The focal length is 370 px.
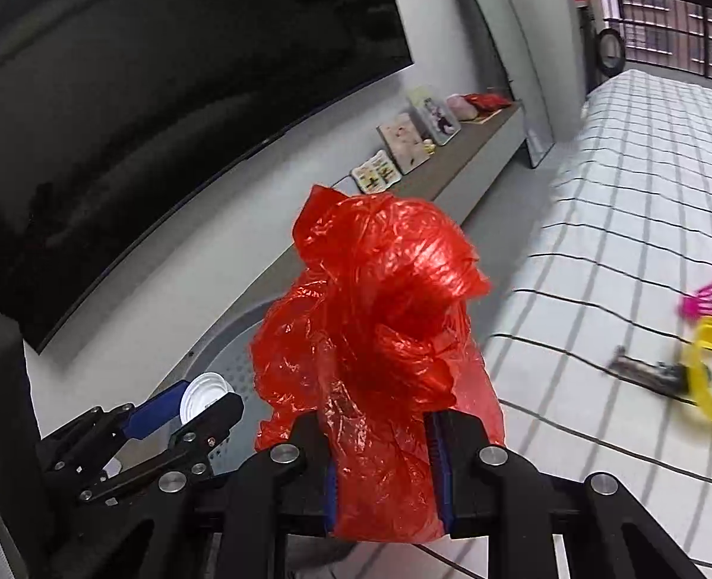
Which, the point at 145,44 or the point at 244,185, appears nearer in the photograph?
the point at 145,44

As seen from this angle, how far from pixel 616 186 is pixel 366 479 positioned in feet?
1.28

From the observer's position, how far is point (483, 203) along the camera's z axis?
1.60m

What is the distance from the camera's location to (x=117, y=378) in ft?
2.51

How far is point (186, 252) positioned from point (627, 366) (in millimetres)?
917

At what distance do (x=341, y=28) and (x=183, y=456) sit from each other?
1144mm

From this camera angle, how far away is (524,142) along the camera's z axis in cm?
168.1

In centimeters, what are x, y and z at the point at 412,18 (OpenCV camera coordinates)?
(20.3, -112.3, 118.9)

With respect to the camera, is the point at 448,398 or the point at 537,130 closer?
the point at 448,398

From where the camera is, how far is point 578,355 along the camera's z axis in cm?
20.3

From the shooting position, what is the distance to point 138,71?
0.57m

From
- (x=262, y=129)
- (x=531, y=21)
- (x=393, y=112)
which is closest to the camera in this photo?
(x=262, y=129)

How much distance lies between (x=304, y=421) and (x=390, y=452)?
27mm

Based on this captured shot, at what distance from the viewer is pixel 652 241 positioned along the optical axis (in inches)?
9.62

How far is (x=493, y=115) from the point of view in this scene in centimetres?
142.3

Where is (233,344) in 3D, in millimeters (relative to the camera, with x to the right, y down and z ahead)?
(-141, 62, 400)

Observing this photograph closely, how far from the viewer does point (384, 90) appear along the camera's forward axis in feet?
3.97

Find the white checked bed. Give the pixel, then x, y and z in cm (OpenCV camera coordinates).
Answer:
(623,229), at (24.4, -5.8, 26.6)
